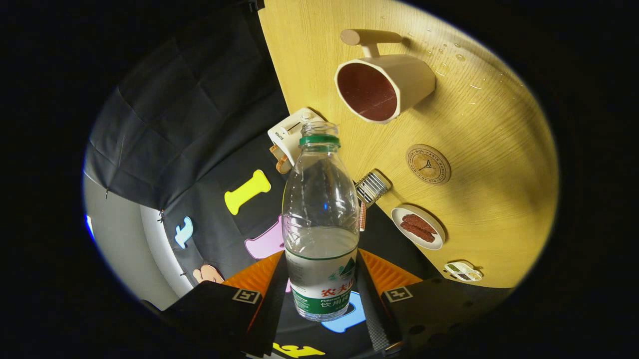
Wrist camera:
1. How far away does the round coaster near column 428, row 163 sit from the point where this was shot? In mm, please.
247 mm.
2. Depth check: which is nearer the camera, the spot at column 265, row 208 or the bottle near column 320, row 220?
The bottle near column 320, row 220.
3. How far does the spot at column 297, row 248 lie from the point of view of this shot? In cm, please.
10.2 cm.
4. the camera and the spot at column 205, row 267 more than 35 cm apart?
Yes.
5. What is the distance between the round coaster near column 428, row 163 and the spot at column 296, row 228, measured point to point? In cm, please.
25.9 cm.
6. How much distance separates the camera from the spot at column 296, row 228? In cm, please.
10.3 cm.
